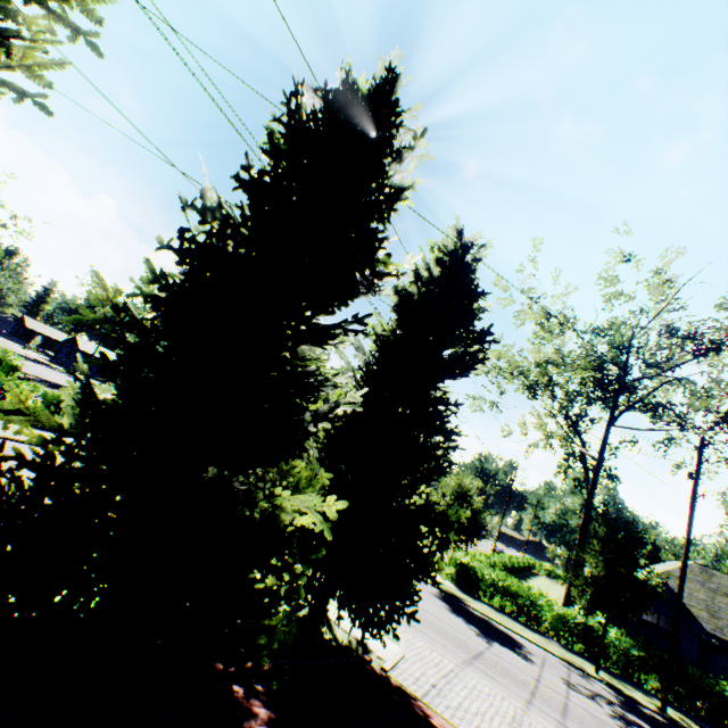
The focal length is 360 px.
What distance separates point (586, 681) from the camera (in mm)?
14930

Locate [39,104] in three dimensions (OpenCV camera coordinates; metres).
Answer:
(-3.12, -2.50, 3.50)

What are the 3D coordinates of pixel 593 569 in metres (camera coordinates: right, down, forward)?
(10.87, 9.74, 17.27)

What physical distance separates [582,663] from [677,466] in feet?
46.4

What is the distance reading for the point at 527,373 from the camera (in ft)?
88.1

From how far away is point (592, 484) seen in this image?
23750 mm

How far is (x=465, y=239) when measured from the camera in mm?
12414

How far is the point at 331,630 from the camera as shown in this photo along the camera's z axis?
32.0 feet

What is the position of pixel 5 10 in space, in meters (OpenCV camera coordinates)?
(-3.16, -3.11, 3.21)

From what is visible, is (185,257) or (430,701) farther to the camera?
(430,701)

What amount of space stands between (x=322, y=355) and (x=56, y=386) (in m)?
43.5

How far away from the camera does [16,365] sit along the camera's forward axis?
26.6m

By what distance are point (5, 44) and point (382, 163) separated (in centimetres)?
496

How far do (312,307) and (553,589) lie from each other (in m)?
57.2

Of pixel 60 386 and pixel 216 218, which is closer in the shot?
pixel 216 218

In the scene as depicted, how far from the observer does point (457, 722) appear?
8.08 metres

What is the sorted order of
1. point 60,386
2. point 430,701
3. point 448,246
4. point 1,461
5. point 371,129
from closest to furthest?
point 1,461, point 371,129, point 430,701, point 448,246, point 60,386

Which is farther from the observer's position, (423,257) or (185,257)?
(423,257)

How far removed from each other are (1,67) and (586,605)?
79.9ft

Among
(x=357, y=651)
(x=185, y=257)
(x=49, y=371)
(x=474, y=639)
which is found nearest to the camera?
(x=185, y=257)

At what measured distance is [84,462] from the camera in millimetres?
5191

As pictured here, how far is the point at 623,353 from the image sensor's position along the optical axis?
72.7 feet

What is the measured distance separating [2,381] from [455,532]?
79.4 feet
